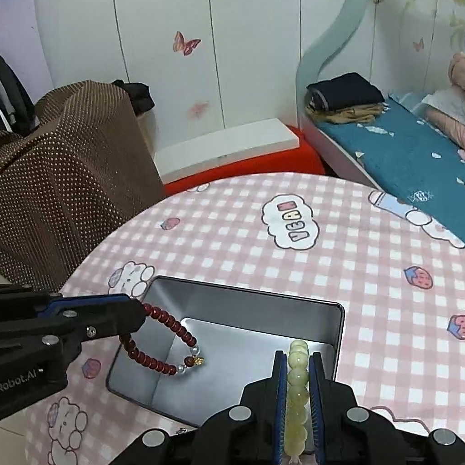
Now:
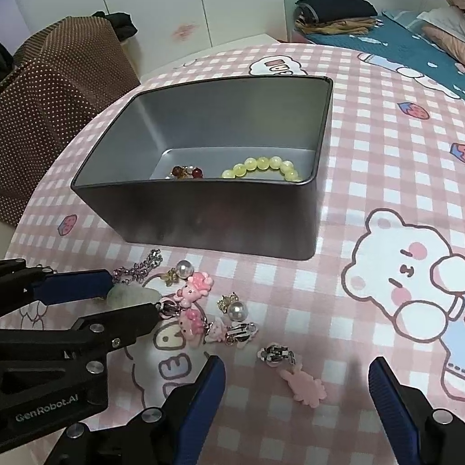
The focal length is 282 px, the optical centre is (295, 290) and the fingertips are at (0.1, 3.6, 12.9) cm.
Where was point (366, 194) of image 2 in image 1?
[365, 393]
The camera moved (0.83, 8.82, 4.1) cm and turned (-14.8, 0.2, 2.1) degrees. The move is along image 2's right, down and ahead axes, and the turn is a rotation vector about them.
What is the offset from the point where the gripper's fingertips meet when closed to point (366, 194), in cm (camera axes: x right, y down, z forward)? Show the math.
Match in image 1: (365, 393)
Lens distortion: too large to triangulate
Depth ≈ 18.0 cm
Right of the camera ≈ 4.8 cm
Down from the camera ≈ -6.5 cm
From the fingertips = (right, down, depth) - fingertips = (4.8, -6.5, 18.0) - (0.1, 3.6, 12.9) = (4.7, -10.1, 5.1) cm
Would closing now pinch that exact spot? no
